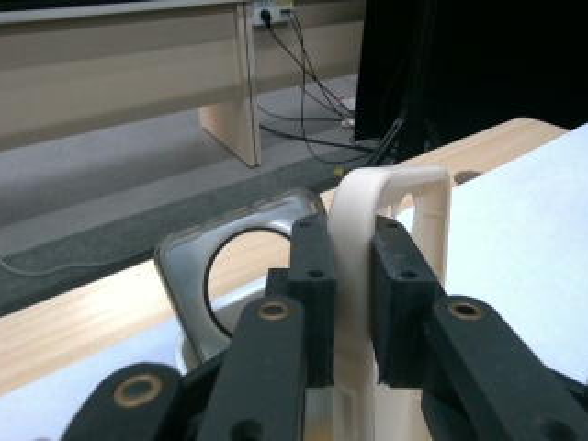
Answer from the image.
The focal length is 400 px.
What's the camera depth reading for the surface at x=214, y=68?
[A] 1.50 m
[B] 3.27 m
[A] 1.50 m

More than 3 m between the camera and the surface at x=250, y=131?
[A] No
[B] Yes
[A] No

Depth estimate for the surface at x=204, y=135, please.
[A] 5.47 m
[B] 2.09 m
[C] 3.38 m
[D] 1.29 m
[B] 2.09 m

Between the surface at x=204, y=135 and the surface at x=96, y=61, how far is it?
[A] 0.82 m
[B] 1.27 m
[A] 0.82 m

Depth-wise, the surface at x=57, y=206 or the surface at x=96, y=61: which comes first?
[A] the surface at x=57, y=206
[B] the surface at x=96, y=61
[B] the surface at x=96, y=61

